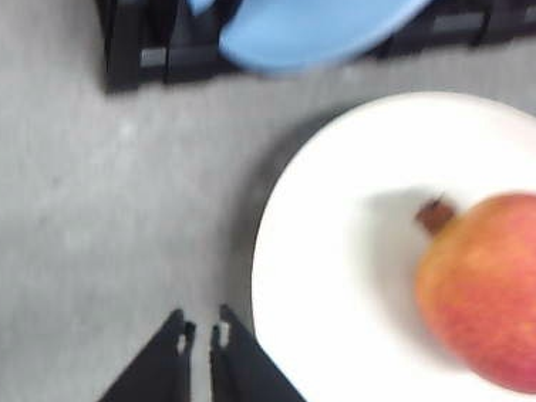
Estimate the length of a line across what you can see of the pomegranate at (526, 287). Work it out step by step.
Physical size ≈ 7.7 cm
Endpoints: (526, 192), (526, 394)
Apparent size = 394 − 192 = 202 px
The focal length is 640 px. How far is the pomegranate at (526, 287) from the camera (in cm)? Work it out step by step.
Distance from the camera = focal length × physical size / apparent size = 640 × 7.7 / 202 = 24.4 cm
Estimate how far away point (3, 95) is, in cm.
30.4
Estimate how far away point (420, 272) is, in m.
0.280
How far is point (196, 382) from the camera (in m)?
0.115
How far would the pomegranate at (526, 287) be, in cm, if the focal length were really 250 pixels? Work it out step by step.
Distance from the camera = focal length × physical size / apparent size = 250 × 7.7 / 202 = 9.5 cm
